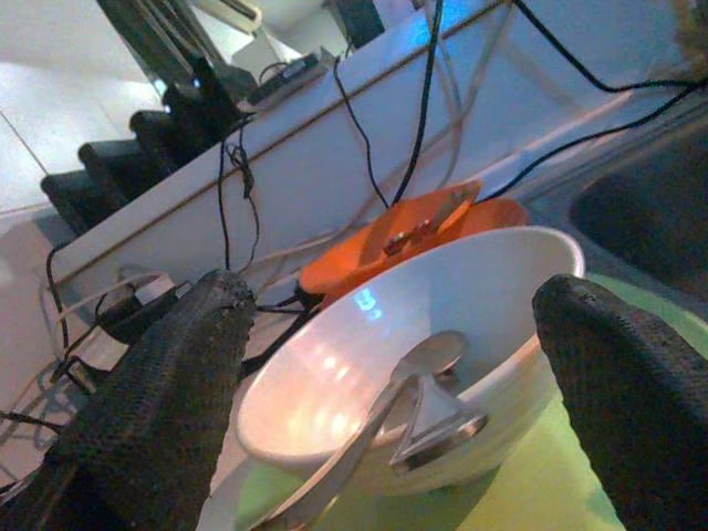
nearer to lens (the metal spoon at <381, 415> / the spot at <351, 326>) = the metal spoon at <381, 415>
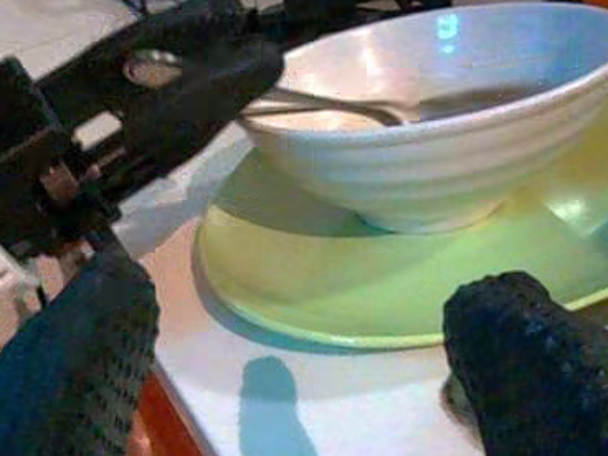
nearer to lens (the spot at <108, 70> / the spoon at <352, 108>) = the spot at <108, 70>
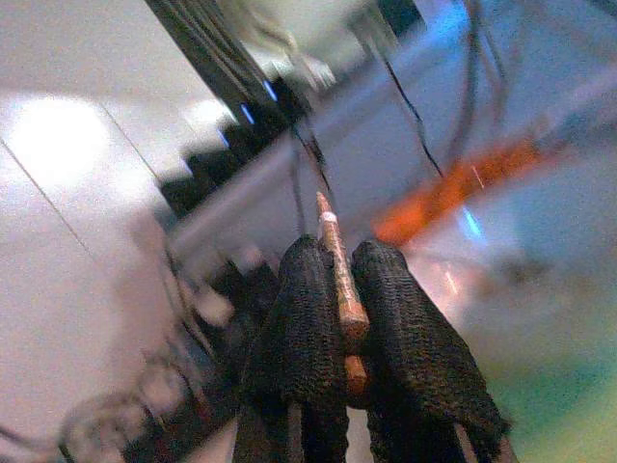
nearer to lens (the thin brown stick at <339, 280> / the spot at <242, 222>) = the thin brown stick at <339, 280>
